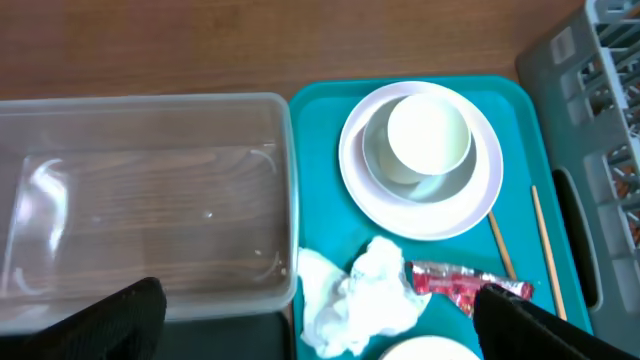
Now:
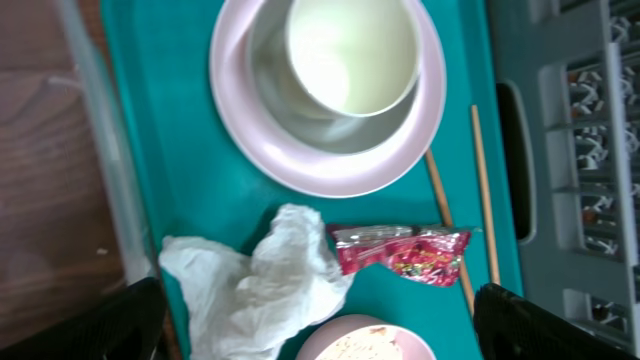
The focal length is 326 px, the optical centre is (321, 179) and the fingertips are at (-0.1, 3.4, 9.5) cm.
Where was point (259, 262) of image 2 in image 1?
[355, 271]
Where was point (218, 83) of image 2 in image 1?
[343, 157]
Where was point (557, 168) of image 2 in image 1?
[611, 237]
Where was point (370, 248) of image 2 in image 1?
[439, 279]
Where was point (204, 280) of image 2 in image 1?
[317, 282]
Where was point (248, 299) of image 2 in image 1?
[346, 293]
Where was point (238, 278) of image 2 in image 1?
[340, 283]
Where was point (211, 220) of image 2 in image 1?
[327, 244]
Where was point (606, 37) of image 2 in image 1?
[629, 135]
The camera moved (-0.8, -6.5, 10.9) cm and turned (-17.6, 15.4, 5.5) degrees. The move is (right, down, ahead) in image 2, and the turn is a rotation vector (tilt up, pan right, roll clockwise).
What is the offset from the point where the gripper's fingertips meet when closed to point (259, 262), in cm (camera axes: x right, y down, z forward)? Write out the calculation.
Match in image 1: (355, 271)
Lens distortion: small
Without the rotation = (355, 271) rotated by (17.6, -15.4, -5.5) degrees = (270, 169)
Parallax in y = 169 - 262 = -93 px
Pixels from centre = 169 - 179 = -10 px
Depth = (focal length * move down - pixels from centre * move ahead) / parallax = (326 * (-6.5) - (-10) * 10.9) / (-93) = (-2119 - (-109)) / (-93) = -2010 / (-93) = 21.6 cm
Right of the camera = (x - centre x) * depth / focal length = (259 - 321) * 21.6 / 326 = -4.1 cm
Down from the camera = (y - centre y) * depth / focal length = (262 - 179) * 21.6 / 326 = 5.5 cm
Offset = (right, down, depth) - fingertips = (-4.1, 5.5, 21.6) - (-0.1, 3.4, 9.5) = (-4.0, 2.1, 12.1) cm
Would the fingertips close on that exact spot? no
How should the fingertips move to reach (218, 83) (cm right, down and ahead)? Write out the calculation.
Match in image 1: (343, 157)
Lens distortion: small
Without the rotation = (343, 157) rotated by (17.6, -15.4, -5.5) degrees = (245, 51)
Parallax in y = 51 - 83 = -32 px
Pixels from centre = 51 - 179 = -128 px
Depth = (focal length * move down - pixels from centre * move ahead) / parallax = (326 * (-6.5) - (-128) * 10.9) / (-32) = (-2119 - (-1395.2)) / (-32) = -723.8 / (-32) = 22.6 cm
Right of the camera = (x - centre x) * depth / focal length = (218 - 321) * 22.6 / 326 = -7.1 cm
Down from the camera = (y - centre y) * depth / focal length = (83 - 179) * 22.6 / 326 = -6.7 cm
Offset = (right, down, depth) - fingertips = (-7.1, -6.7, 22.6) - (-0.1, 3.4, 9.5) = (-7.0, -10.1, 13.1) cm
Would the fingertips close on that exact spot? no
